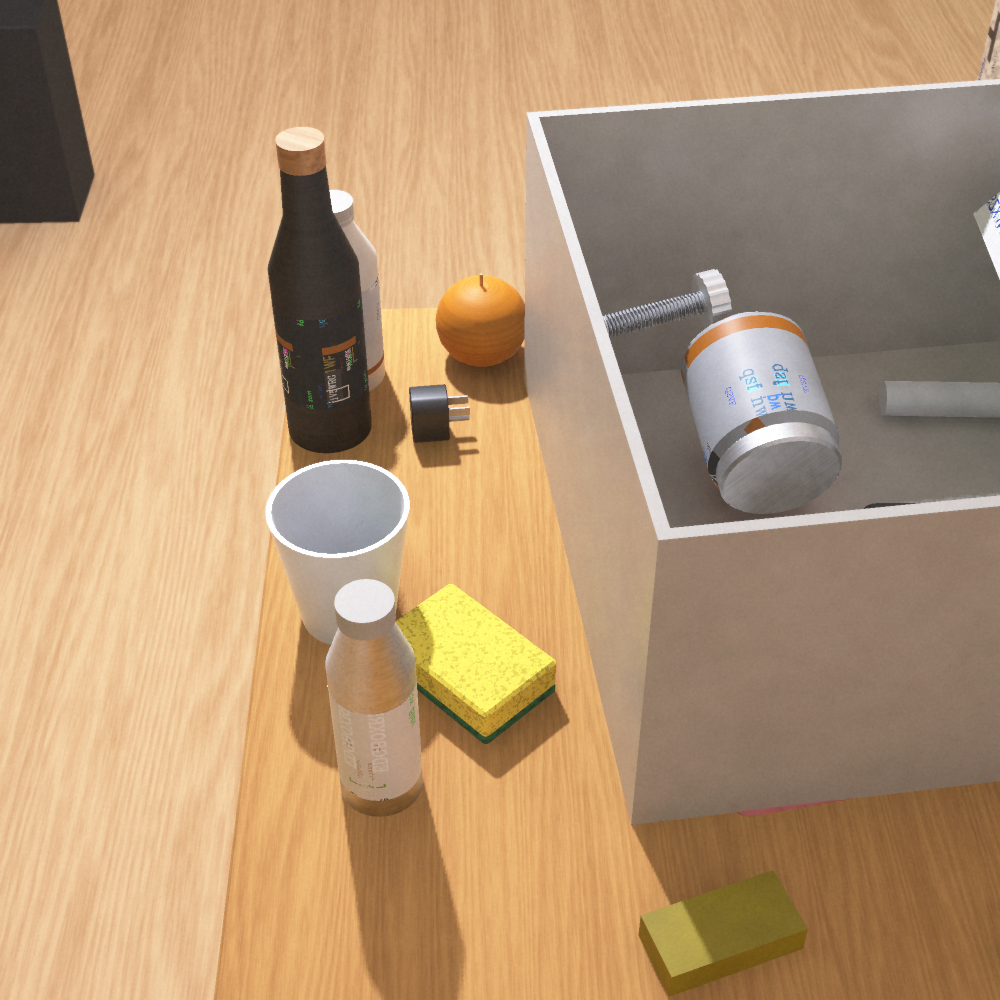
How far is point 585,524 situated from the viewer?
0.89 m

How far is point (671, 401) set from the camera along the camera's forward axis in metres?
1.09

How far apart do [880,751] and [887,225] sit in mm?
419

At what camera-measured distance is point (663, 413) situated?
108.1cm

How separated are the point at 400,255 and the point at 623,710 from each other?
2190mm

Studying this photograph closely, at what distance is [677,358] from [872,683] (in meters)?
0.40

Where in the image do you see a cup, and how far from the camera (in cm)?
(337, 525), 93.6 cm

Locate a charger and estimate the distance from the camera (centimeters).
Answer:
[434, 412], 103.9 centimeters

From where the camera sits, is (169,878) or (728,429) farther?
(169,878)

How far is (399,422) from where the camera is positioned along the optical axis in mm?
1080

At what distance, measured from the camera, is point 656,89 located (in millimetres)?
3399

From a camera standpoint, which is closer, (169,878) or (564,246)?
(564,246)

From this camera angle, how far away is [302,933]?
77.6cm

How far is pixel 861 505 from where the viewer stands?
1.01 meters

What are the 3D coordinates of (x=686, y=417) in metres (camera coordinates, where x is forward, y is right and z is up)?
(1.078, 0.135, 0.060)

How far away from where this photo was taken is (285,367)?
3.336ft

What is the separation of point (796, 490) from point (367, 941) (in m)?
0.39

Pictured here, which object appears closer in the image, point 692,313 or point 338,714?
point 338,714

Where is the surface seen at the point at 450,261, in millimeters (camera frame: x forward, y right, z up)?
(2890, -96, 462)
